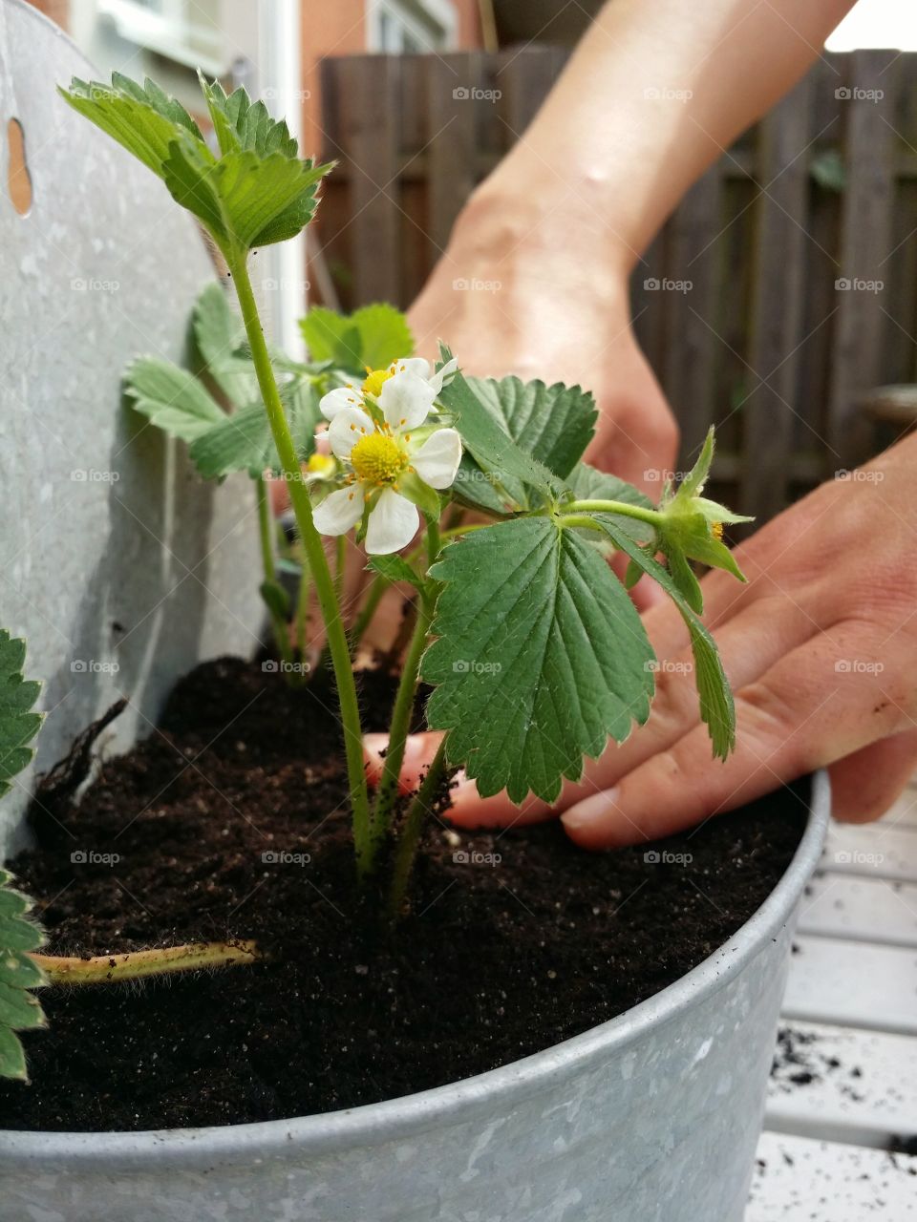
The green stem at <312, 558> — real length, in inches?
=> Approximately 4.1 inches.
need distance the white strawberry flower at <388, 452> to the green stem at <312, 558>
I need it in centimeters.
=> Roughly 2.6 centimeters.
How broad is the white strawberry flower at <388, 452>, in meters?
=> That'd be about 0.021 meters.
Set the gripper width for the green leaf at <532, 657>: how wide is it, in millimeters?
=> Close to 36 millimeters.
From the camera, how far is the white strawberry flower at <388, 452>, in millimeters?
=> 245 millimeters from the camera.
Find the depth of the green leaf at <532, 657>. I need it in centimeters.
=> It's roughly 24.3 centimeters from the lens.
